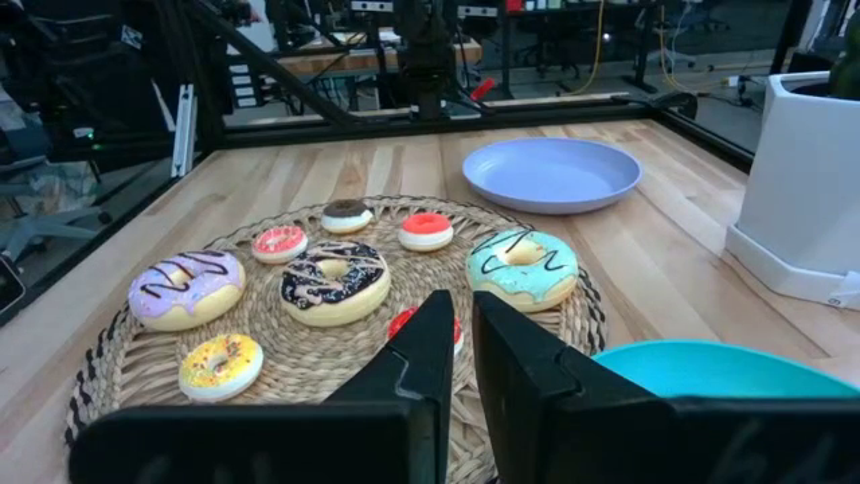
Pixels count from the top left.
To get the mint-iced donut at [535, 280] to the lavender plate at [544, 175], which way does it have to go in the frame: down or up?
up
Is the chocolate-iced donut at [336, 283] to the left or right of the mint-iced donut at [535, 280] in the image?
left
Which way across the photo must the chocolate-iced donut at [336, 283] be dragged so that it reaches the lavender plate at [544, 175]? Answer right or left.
right
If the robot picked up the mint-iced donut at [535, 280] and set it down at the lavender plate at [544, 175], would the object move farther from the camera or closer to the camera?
farther
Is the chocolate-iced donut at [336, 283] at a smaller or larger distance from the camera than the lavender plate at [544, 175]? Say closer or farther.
closer
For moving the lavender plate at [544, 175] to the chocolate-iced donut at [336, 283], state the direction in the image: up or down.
down
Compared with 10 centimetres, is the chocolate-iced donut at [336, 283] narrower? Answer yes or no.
Yes
